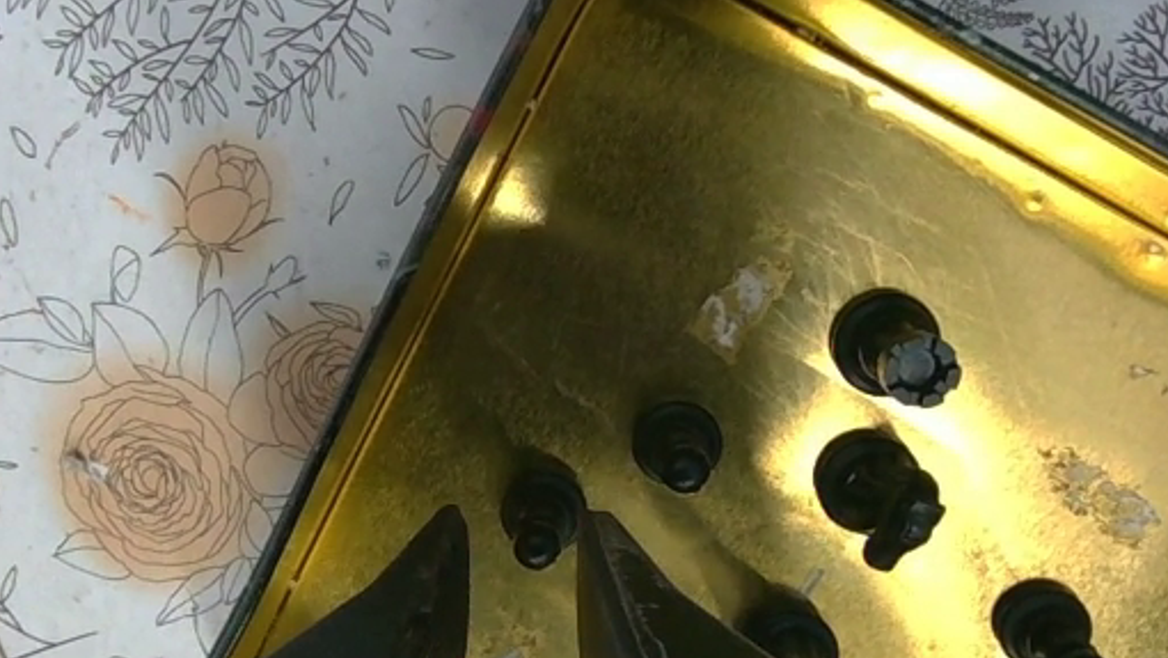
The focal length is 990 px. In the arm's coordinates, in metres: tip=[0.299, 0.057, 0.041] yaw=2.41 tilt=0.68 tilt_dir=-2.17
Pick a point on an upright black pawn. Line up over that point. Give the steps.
Upright black pawn: pixel (539, 510)
Spot straight below the gripper: (544, 476)
Offset right in the image: about -0.001 m
Offset up in the image: about -0.005 m
Image right, in the arm's axes = (cos(yaw), sin(yaw)) = (cos(2.41), sin(2.41)) = (-0.744, 0.668)
Image up, in the arm's axes = (-sin(yaw), cos(yaw)) = (-0.668, -0.744)
Move = offset right * image right + offset up * image up = -0.001 * (-0.744, 0.668) + (-0.005) * (-0.668, -0.744) = (0.004, 0.003) m
Goal = tip + move = (0.299, 0.057) + (0.004, 0.003) = (0.303, 0.060) m
Length of the move = sqrt(0.004^2 + 0.003^2) = 0.005 m
Already lined up (within 0.02 m)? 0.005 < 0.02, so yes
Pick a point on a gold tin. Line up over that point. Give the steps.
Gold tin: pixel (924, 124)
Spot straight below the gripper: (544, 476)
Offset right in the image: about 0.063 m
Offset up in the image: about 0.062 m
Image right, in the arm's axes = (cos(yaw), sin(yaw)) = (cos(2.41), sin(2.41)) = (-0.744, 0.668)
Image up, in the arm's axes = (-sin(yaw), cos(yaw)) = (-0.668, -0.744)
Move = offset right * image right + offset up * image up = 0.063 * (-0.744, 0.668) + 0.062 * (-0.668, -0.744) = (-0.088, -0.004) m
Goal = tip + move = (0.299, 0.057) + (-0.088, -0.004) = (0.211, 0.053) m
Length of the move = sqrt((-0.088)^2 + (-0.004)^2) = 0.088 m
Already lined up (within 0.02 m)? 0.088 >= 0.02, so no
